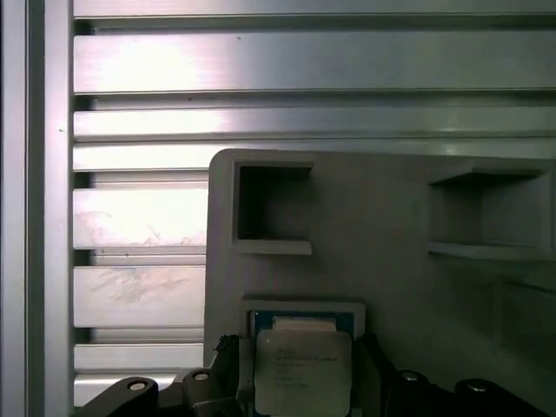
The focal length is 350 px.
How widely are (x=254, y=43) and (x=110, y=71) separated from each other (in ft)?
0.25

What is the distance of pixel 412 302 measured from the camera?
0.17 meters

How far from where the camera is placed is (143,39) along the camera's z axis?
17.6 centimetres

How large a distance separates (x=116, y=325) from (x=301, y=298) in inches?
3.74

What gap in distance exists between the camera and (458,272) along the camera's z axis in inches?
6.62

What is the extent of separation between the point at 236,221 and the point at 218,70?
0.293 ft

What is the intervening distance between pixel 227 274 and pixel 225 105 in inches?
3.39

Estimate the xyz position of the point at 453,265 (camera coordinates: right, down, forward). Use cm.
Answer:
(8.7, 2.6, 16.8)

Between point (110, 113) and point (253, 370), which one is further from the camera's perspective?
point (110, 113)

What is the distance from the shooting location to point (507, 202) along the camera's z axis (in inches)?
5.88

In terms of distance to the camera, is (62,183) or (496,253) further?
(62,183)

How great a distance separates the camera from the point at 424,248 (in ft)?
0.55

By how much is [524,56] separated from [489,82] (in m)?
0.02

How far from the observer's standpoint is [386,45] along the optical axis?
176 millimetres

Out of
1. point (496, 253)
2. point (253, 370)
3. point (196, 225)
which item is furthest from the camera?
point (196, 225)

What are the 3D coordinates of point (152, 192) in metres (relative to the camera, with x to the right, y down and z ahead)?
(-0.063, -0.010, 0.175)

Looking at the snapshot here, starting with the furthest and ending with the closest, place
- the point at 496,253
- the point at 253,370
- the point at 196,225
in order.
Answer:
the point at 196,225
the point at 253,370
the point at 496,253

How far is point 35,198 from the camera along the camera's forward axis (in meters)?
0.17

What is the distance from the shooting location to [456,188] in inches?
6.64

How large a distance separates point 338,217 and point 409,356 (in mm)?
76

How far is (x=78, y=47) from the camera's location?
176mm

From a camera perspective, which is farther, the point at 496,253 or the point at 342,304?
the point at 342,304

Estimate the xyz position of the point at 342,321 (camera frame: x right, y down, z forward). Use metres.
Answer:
(0.030, 0.049, 0.155)
